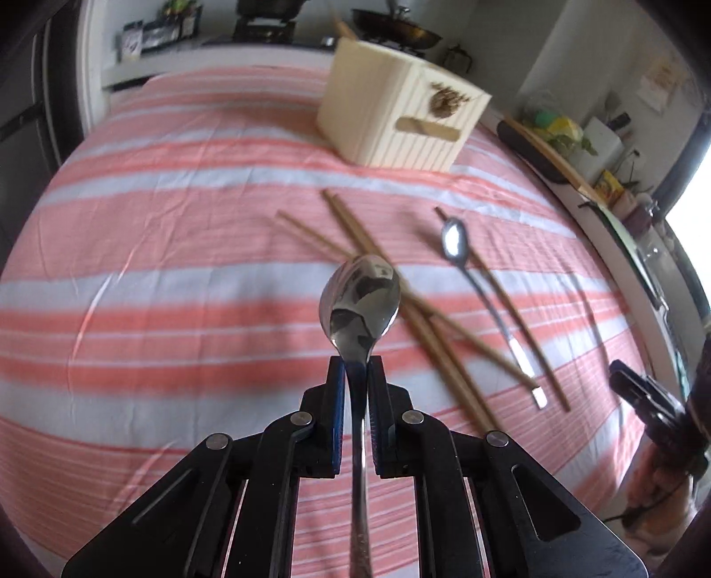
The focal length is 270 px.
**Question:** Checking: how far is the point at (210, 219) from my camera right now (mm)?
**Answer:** That's 171 millimetres.

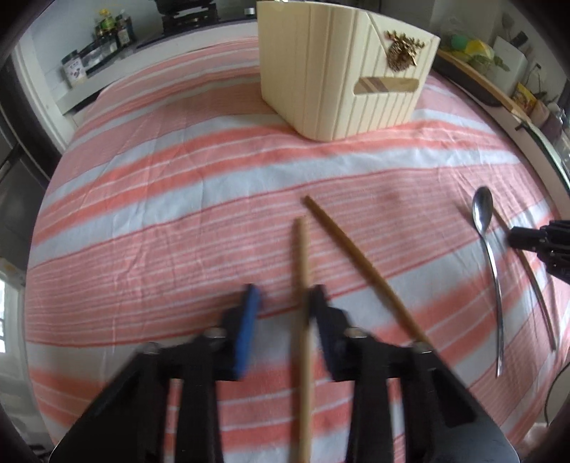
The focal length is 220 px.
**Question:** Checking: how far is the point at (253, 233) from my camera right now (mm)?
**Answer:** That's 141 millimetres.

